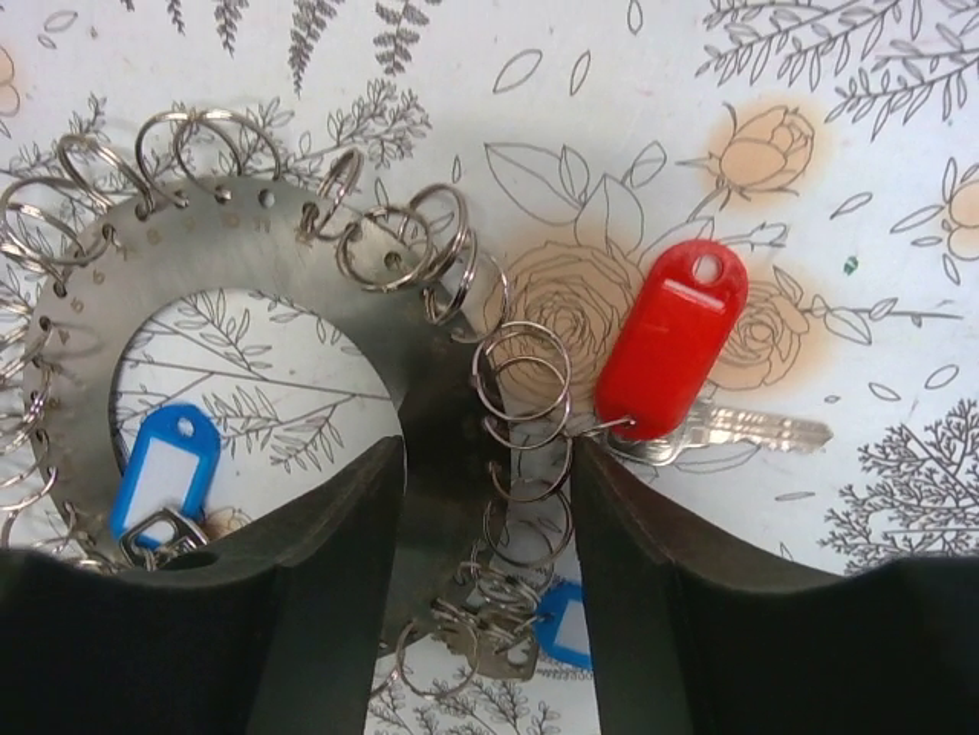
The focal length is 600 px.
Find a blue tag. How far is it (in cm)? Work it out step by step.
Pixel: (175, 455)
Edge pixels: (128, 464), (208, 489)
Size in the image = sqrt((208 - 128)**2 + (489 - 464)**2) = 84 px
Real size ~ 2.3 cm
Depth = focal length * real size / size in the image = 600 * 2.3 / 84 = 16.4 cm
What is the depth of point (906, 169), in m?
0.12
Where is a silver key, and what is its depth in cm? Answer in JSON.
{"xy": [709, 424], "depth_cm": 14.6}
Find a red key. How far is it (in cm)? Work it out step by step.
Pixel: (689, 307)
Edge pixels: (620, 435), (719, 245)
Size in the image = sqrt((719 - 620)**2 + (435 - 245)**2) = 214 px
Real size ~ 4.9 cm
Depth = focal length * real size / size in the image = 600 * 4.9 / 214 = 13.7 cm
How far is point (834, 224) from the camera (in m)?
0.13
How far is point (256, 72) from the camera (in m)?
0.14
